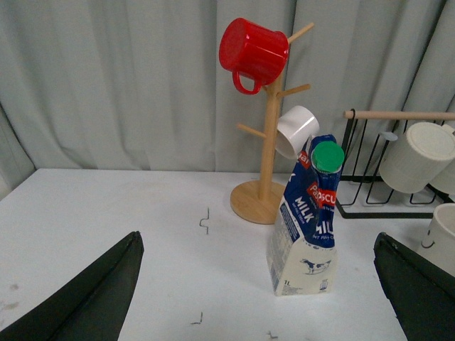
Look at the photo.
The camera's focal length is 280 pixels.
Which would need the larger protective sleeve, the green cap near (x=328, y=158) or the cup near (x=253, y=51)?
The cup
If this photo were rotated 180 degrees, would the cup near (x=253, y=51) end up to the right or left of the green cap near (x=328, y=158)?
Right
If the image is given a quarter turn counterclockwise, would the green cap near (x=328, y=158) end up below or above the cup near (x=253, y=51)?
Above
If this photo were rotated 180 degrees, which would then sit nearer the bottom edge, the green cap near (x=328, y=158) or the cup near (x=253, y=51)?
The cup
